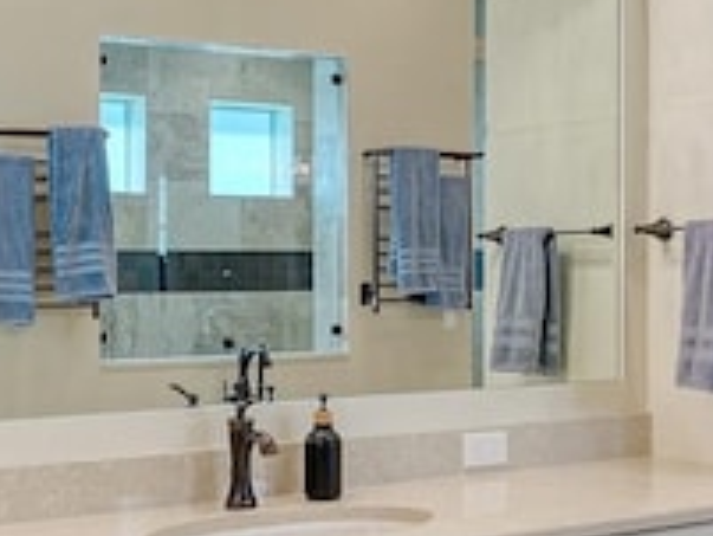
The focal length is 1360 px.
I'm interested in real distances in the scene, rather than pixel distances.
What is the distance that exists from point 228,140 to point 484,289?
2.29 ft

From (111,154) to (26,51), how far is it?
247mm

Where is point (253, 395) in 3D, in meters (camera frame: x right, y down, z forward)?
(-0.20, 0.25, 2.71)

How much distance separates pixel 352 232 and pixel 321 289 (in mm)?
151

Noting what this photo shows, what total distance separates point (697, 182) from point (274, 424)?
3.71 ft

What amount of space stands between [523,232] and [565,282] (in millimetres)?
156

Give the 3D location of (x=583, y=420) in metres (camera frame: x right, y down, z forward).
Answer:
(0.53, 0.35, 3.15)

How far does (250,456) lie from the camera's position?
8.52 feet

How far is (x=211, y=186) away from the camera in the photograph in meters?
2.74

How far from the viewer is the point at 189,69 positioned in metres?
2.72

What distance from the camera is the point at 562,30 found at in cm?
318

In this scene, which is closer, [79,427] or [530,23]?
[79,427]

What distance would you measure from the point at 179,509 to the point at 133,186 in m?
0.63

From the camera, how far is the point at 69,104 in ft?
8.48

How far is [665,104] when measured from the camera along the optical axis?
3207mm

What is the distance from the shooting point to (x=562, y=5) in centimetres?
318

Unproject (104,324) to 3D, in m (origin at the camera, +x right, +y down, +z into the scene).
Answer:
(-0.48, 0.11, 2.61)

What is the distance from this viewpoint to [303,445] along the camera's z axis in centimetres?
273

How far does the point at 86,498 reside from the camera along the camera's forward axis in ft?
8.32
